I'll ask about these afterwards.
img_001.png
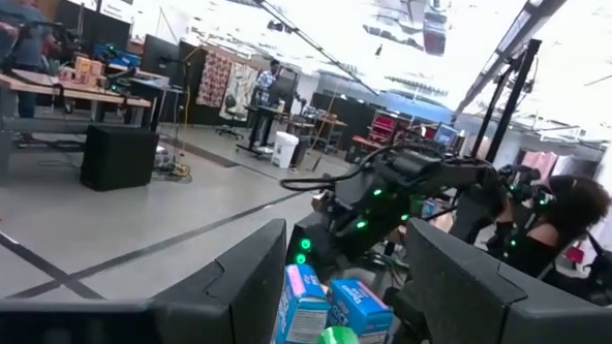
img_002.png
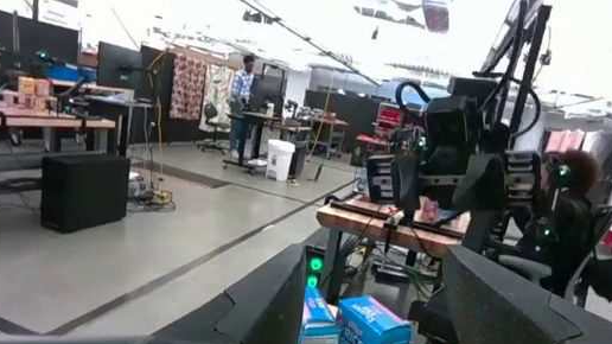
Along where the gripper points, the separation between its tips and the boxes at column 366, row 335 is two hundred five millimetres.
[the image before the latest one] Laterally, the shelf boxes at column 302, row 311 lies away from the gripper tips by twenty-nine millimetres to the left.
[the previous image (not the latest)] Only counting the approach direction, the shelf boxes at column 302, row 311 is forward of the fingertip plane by one hundred sixty-nine millimetres.
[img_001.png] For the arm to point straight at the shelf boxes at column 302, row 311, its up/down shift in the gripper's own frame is one hundred eighty-three millimetres down.
